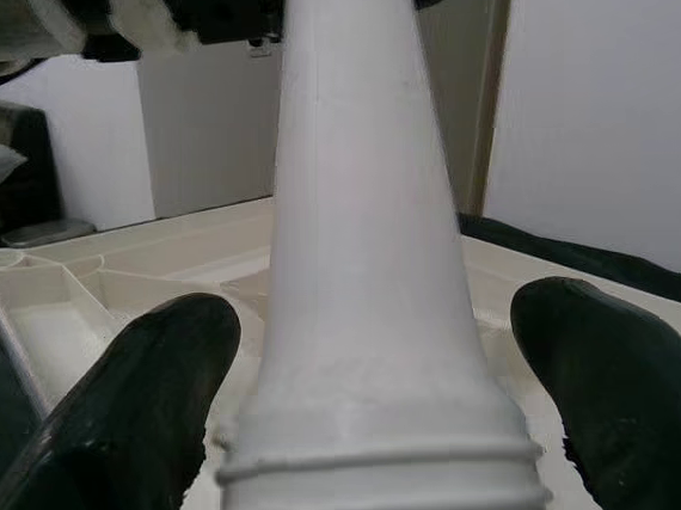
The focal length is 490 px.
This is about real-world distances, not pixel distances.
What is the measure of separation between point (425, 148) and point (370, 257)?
31 mm

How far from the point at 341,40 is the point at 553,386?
0.263 ft

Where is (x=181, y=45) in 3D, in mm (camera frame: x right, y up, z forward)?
(-51, 67, 153)

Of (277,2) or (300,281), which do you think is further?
(277,2)

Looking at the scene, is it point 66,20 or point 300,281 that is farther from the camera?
point 66,20

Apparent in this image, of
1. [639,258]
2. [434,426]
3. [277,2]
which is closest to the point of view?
[434,426]

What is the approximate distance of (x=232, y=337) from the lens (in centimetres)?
9.2

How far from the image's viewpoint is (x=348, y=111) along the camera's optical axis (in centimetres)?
9.4

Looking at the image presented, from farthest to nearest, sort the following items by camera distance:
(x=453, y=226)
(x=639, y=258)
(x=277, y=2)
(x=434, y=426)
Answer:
1. (x=639, y=258)
2. (x=277, y=2)
3. (x=453, y=226)
4. (x=434, y=426)

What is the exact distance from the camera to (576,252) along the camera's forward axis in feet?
1.774

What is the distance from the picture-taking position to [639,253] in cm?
50.3

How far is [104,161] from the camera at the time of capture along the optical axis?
0.785 metres

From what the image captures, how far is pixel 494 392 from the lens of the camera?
67mm

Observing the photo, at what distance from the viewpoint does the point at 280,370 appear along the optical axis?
2.68 inches

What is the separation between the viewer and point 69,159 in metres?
0.850

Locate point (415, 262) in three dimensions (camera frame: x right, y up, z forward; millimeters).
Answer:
(12, -1, 77)

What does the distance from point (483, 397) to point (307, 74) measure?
0.073m

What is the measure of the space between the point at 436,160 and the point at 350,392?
51mm

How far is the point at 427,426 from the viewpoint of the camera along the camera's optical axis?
0.198ft

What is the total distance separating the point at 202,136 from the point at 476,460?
2.462ft

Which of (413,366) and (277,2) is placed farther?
(277,2)

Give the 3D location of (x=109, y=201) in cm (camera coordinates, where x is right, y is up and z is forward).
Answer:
(-38.7, 9.0, 79.9)
